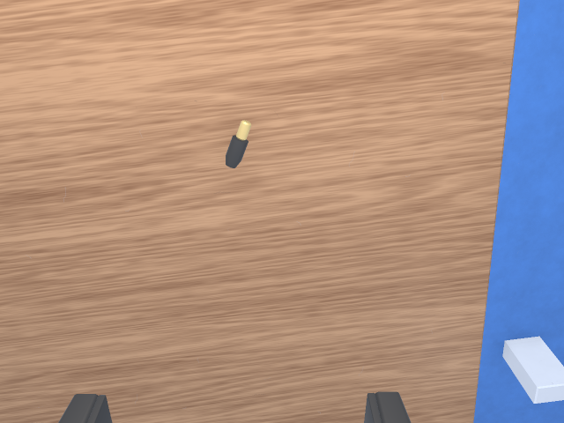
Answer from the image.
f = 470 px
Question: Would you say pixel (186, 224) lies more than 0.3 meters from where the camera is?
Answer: yes

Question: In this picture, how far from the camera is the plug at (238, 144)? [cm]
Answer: 35 centimeters

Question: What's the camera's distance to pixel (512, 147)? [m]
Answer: 1.35 meters

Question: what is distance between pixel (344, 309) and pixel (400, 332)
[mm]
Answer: 64 millimeters

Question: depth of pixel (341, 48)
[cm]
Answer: 33 centimeters

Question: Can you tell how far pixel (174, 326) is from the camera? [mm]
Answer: 434 millimeters

